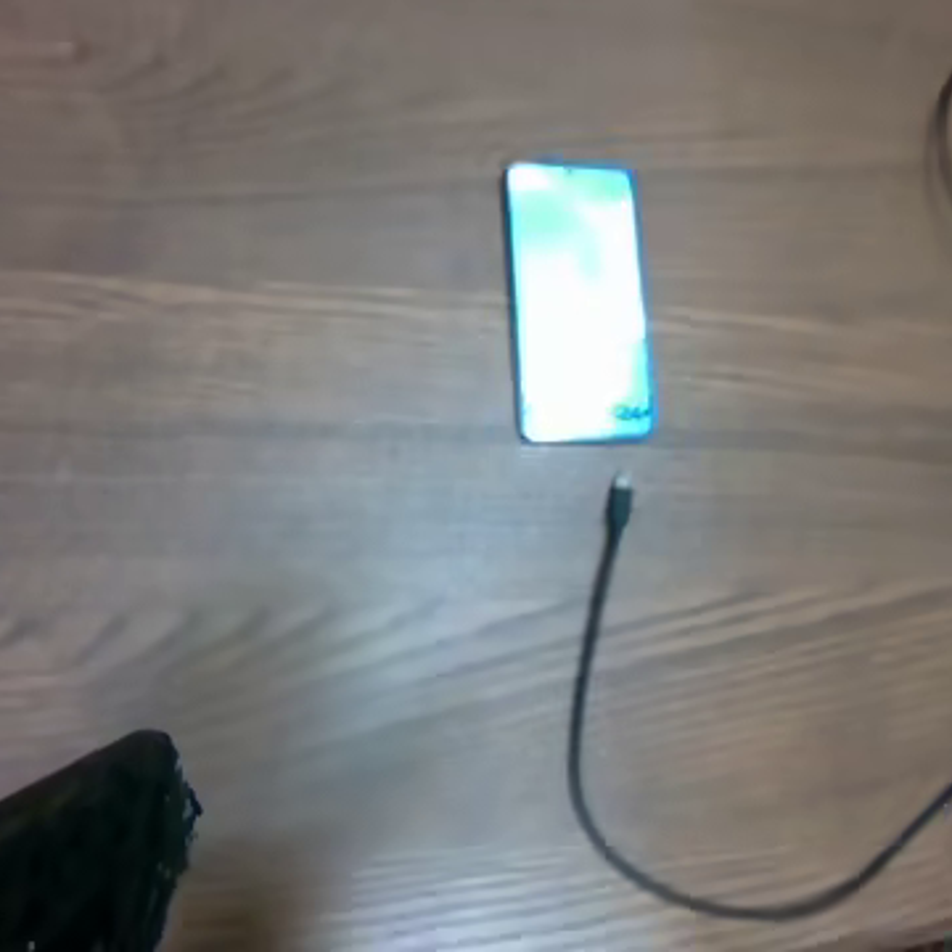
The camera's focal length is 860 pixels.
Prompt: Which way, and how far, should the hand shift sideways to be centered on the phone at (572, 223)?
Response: Left 2.0 centimetres

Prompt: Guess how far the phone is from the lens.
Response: Around 47.5 centimetres

